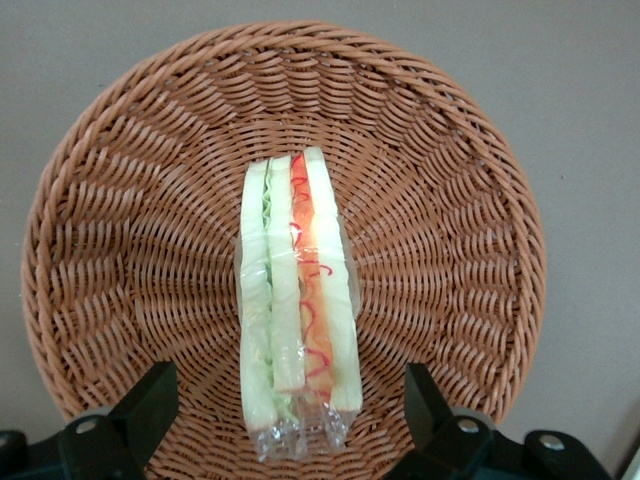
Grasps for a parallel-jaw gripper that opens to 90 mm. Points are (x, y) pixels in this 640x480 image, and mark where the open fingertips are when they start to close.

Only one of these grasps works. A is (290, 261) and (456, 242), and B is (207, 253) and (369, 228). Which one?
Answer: B

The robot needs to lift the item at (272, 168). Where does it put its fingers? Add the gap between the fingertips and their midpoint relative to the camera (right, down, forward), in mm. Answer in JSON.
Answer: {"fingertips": [[214, 296], [375, 273]], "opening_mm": 74, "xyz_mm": [-13, 18, 176]}

